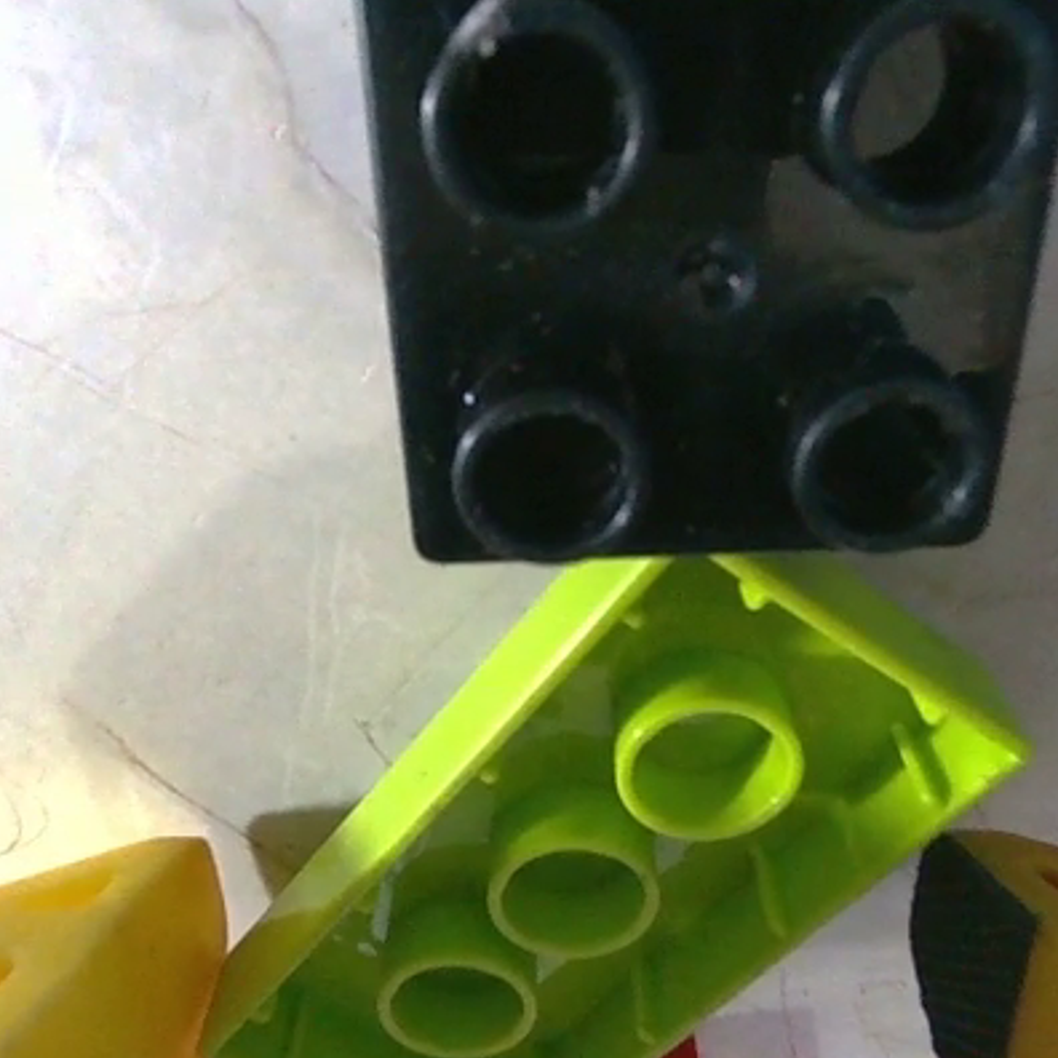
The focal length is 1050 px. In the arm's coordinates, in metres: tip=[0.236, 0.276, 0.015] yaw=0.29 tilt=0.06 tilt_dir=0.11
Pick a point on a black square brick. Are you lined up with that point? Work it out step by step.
Black square brick: at (725, 228)
Going straight down, the gripper lands at: (570, 893)
Gap right in the picture ≈ 0.006 m
Gap up in the picture ≈ 0.063 m
Picture right, in the arm's axes = (cos(yaw), sin(yaw)) = (cos(0.29), sin(0.29)) = (0.958, 0.286)
Picture up, in the arm's axes = (-sin(yaw), cos(yaw)) = (-0.286, 0.958)
Move = gap right × picture right + gap up × picture up = 0.006 × (0.958, 0.286) + 0.063 × (-0.286, 0.958) = (-0.012, 0.062) m
New position = tip + move = (0.236, 0.276) + (-0.012, 0.062) = (0.224, 0.338) m
Distance to move = √((-0.012)² + 0.062²) = 0.063 m
Lined up (within 0.02 m)? 0.063 ≥ 0.02, so no
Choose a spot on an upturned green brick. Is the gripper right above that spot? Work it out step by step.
Upturned green brick: at (647, 845)
Going straight down, the gripper lands at: (570, 893)
Gap right in the picture ≈ 0.006 m
Gap up in the picture ≈ 0.015 m
Picture right, in the arm's axes = (cos(yaw), sin(yaw)) = (cos(0.29), sin(0.29)) = (0.958, 0.286)
Picture up, in the arm's axes = (-sin(yaw), cos(yaw)) = (-0.286, 0.958)
Move = gap right × picture right + gap up × picture up = 0.006 × (0.958, 0.286) + 0.015 × (-0.286, 0.958) = (0.001, 0.016) m
New position = tip + move = (0.236, 0.276) + (0.001, 0.016) = (0.237, 0.292) m
Distance to move = √(0.001² + 0.016²) = 0.016 m
Lined up (within 0.02 m)? 0.016 < 0.02, so yes
